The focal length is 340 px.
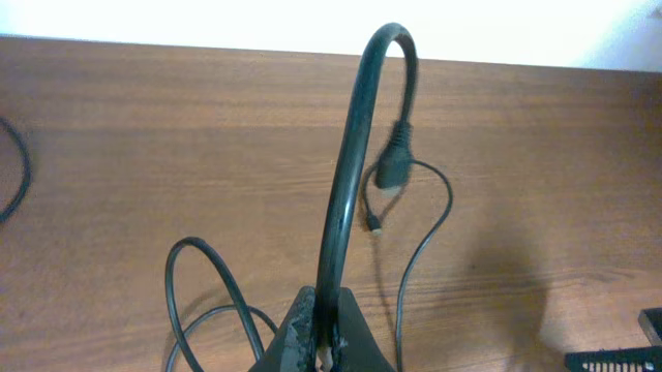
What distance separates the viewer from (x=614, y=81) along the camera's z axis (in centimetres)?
72.2

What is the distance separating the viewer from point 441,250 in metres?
0.460

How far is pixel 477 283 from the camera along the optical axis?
45.1cm

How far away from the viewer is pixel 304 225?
43.2cm

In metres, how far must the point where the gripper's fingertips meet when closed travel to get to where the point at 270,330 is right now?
0.312

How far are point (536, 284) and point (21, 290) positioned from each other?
618 millimetres

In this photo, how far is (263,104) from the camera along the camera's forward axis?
49.3 centimetres

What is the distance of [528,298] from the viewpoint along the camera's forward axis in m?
0.459

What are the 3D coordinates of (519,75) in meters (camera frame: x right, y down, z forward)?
(0.369, -0.218, 0.655)

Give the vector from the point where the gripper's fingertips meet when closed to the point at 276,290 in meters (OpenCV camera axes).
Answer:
(-0.064, 0.088, 0.296)

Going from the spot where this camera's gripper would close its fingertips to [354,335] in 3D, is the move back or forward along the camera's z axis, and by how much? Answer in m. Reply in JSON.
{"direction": "back", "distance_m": 0.029}

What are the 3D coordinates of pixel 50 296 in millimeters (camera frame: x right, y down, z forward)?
(-288, 112, 340)

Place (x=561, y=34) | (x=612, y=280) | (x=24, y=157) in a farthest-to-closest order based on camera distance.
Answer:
(x=561, y=34) > (x=612, y=280) > (x=24, y=157)

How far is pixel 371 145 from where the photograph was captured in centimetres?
50.6

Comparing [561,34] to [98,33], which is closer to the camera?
[98,33]

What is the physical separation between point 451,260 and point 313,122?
277mm

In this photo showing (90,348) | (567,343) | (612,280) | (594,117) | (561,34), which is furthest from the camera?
(594,117)

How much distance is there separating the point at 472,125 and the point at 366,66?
1.754 feet

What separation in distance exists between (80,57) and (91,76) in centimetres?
3.8

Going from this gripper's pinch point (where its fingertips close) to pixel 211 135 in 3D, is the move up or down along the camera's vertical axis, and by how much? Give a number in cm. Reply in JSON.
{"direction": "up", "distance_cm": 10.3}

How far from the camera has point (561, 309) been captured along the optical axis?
1.520 ft

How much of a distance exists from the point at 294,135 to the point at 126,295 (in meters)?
0.281

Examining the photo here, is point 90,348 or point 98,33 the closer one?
point 90,348

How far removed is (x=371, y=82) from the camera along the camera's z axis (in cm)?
9.0

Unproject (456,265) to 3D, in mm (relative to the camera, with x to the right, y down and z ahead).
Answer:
(170, 106, 456)

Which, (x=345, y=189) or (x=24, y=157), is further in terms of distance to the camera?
(x=24, y=157)

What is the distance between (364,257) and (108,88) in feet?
1.348
